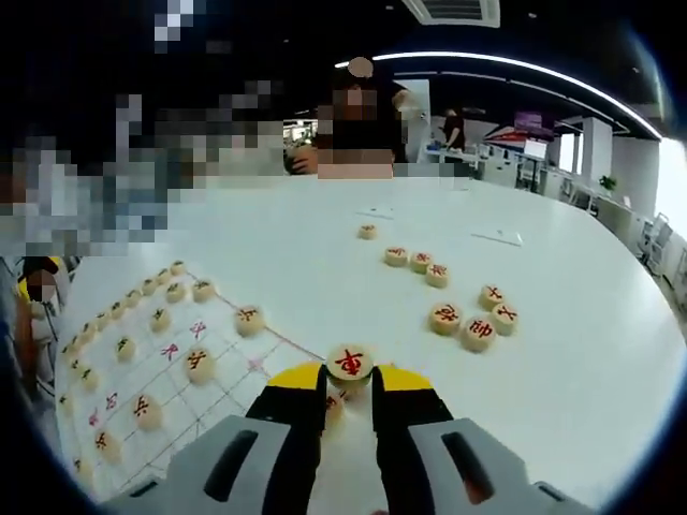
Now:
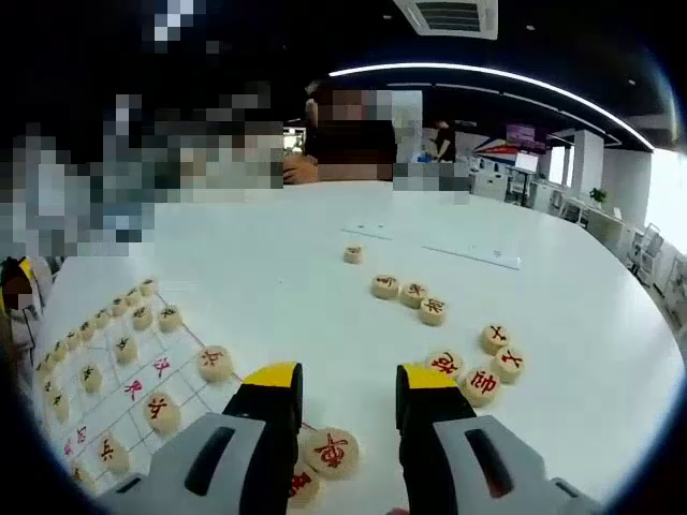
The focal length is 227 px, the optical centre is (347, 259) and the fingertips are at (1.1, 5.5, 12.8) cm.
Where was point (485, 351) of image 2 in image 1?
[483, 307]
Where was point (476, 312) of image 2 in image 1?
[476, 275]
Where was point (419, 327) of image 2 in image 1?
[425, 288]
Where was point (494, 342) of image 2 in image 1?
[491, 300]
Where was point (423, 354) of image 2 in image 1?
[428, 308]
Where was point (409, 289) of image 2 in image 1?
[416, 257]
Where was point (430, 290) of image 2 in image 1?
[434, 258]
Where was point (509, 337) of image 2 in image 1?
[505, 296]
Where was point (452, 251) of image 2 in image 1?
[457, 229]
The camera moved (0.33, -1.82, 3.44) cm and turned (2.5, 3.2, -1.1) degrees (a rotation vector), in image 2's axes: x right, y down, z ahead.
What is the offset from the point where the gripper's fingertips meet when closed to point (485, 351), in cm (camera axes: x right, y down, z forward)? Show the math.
Match in image 1: (483, 307)
Lens distortion: too large to triangulate
Estimated depth ≈ 14.2 cm
Right of the camera ≈ 10.7 cm
Down from the camera ≈ 7.2 cm
From the fingertips = (right, down, depth) - fingertips = (10.7, 7.2, 14.2) - (1.1, 5.5, 12.8) = (9.6, 1.7, 1.4) cm
Between the fingers? no
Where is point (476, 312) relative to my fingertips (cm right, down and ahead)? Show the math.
Match in image 1: (476, 275)
Lens distortion: too large to triangulate
Estimated depth ≈ 18.4 cm
Right of the camera ≈ 12.0 cm
Down from the camera ≈ 5.0 cm
From the fingertips = (right, down, depth) - fingertips = (12.0, 5.0, 18.4) - (1.1, 5.5, 12.8) = (10.9, -0.5, 5.6) cm
Between the fingers? no
